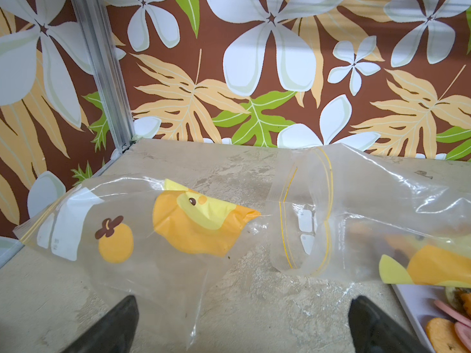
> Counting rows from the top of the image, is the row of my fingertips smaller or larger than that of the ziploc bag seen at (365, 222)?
larger
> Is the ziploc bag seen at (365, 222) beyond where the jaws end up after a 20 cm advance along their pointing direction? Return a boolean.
false
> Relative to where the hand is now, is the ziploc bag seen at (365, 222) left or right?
right
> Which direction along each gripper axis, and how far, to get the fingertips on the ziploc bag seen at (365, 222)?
right by 10.6 cm, down by 2.3 cm and forward by 9.4 cm
